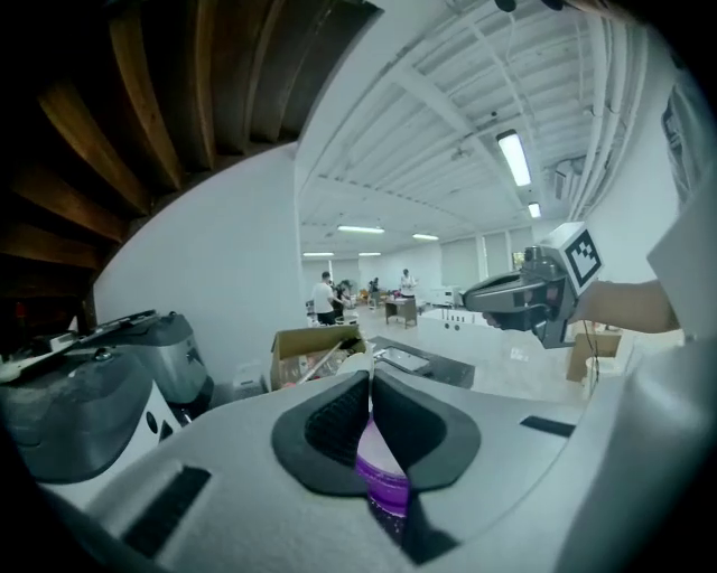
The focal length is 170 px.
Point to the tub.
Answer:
(383, 469)

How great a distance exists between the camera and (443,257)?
5691 mm

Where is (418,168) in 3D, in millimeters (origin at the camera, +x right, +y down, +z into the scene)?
(725, -1608, 1966)

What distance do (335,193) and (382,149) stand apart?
0.959 metres

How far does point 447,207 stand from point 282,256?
3.514 m

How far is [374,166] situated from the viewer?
1.923 meters

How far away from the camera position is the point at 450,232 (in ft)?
16.444

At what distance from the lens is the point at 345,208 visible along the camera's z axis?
3.125m

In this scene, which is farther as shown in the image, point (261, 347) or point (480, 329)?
point (480, 329)

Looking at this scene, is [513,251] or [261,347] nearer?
[261,347]

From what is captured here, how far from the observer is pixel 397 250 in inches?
229.15

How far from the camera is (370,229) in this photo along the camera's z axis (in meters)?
3.893

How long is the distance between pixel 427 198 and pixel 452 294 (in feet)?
11.927

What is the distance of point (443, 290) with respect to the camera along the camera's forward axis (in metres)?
5.565

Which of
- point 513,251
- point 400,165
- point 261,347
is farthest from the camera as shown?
point 513,251

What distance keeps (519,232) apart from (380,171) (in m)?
4.856

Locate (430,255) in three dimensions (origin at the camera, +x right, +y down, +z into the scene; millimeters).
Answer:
(2339, -1105, 5739)

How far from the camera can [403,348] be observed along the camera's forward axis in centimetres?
136.7
